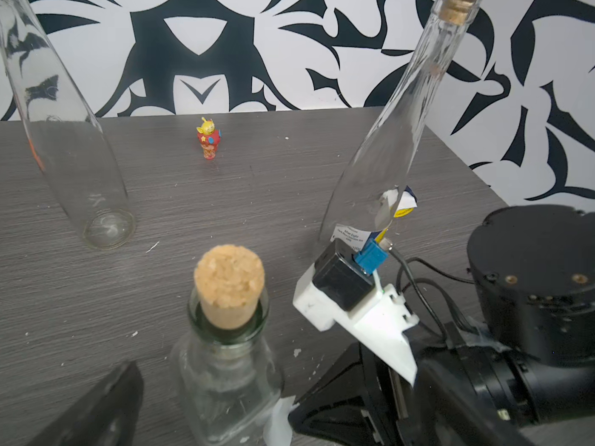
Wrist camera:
Along the gripper's pointing direction, the bottle located at (62, 138) lies ahead of the fingertips by 22.5 centimetres.
The gripper's vertical error to the bottle located at (62, 138), expressed in its own frame, is 2.6 centimetres up.
To line the gripper up with the bottle located at (62, 138), it needs to move 21.0 centimetres left.
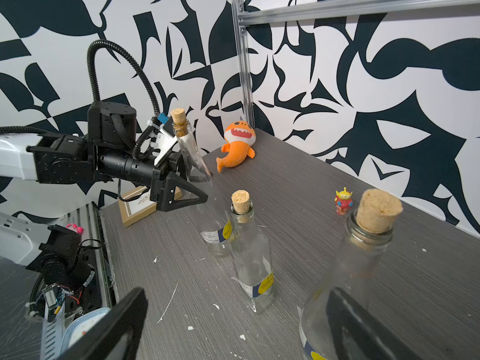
Along the gripper's pointing direction, the yellow label located at (265, 284) lies ahead of the fingertips by 16.8 centimetres.
The gripper's vertical error to the cork located at (379, 210), expressed in its own frame, is 1.8 centimetres up.
To line the gripper up with the bottle located at (347, 278), it needs to move 8.8 centimetres right.
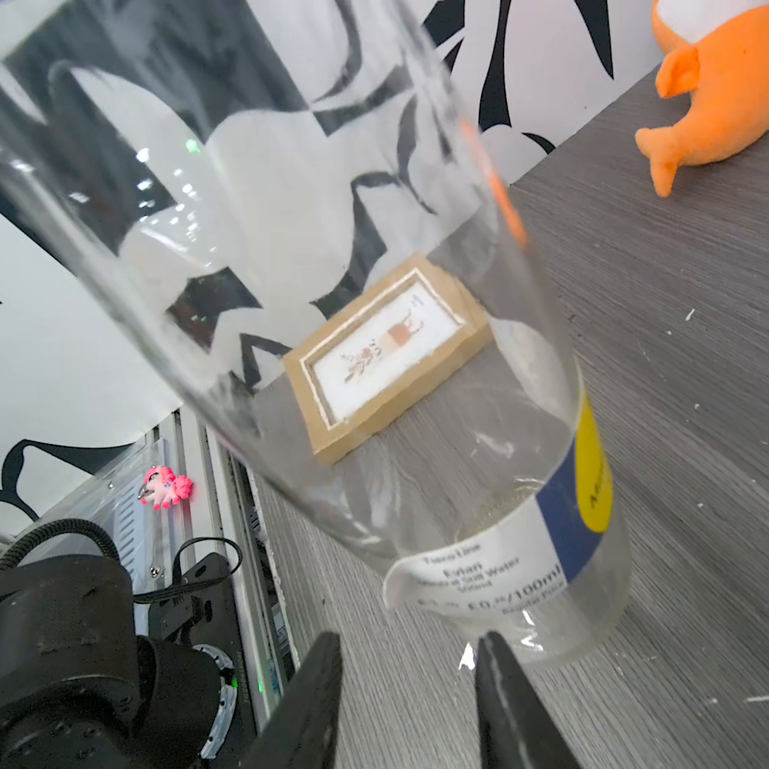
Along the gripper's pointing direction, the bottle located at (238, 157) lies ahead of the fingertips by 1.3 centimetres.
The gripper's vertical error to the bottle located at (238, 157), expressed in its own frame, is 8.8 centimetres up.
To line the gripper up with the bottle located at (238, 157), it needs to move 2.8 centimetres left.
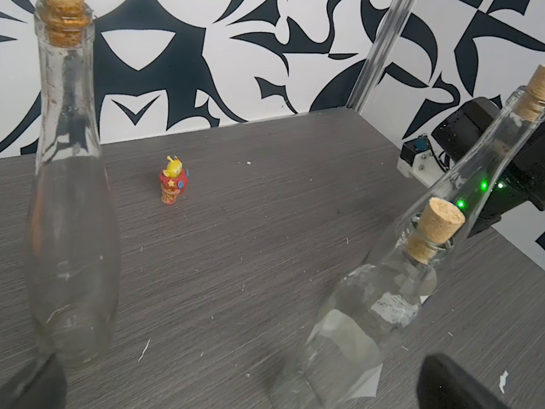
Along the gripper's pointing direction, the cork located at (441, 221) lies ahead of the fingertips by 12.4 centimetres.
To line the gripper up with the bottle located at (74, 235), it needs to move 11.3 centimetres left.
